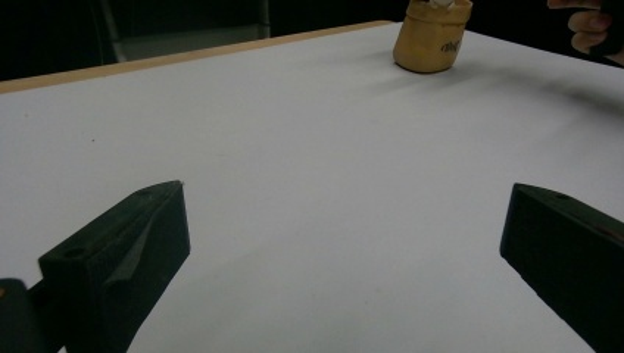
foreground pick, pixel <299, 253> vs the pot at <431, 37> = Pixel <299, 253>.
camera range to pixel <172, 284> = 157 millimeters.
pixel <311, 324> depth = 146 millimeters.
